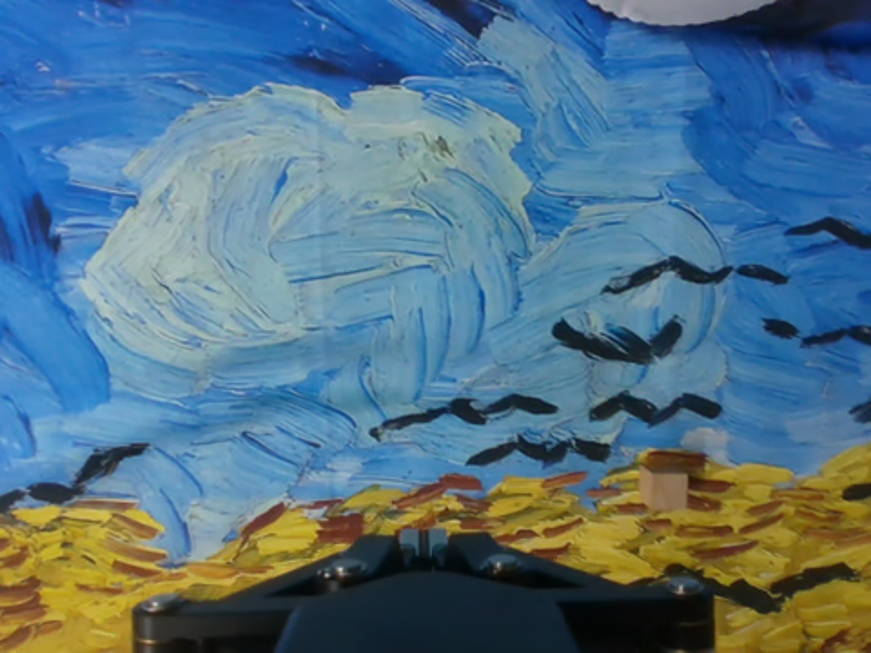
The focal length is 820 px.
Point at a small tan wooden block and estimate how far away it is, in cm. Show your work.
Location: (661, 481)
Opposite edges: (639, 488), (686, 488)
Apparent span = 686 - 639 = 47 px
Physical span ≈ 2.4 cm
Depth = focal length · physical span / apparent span = 820 · 2.4 / 47 = 41.9 cm
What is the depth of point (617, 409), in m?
0.445
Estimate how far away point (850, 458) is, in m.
0.464
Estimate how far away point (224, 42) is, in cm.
40.2
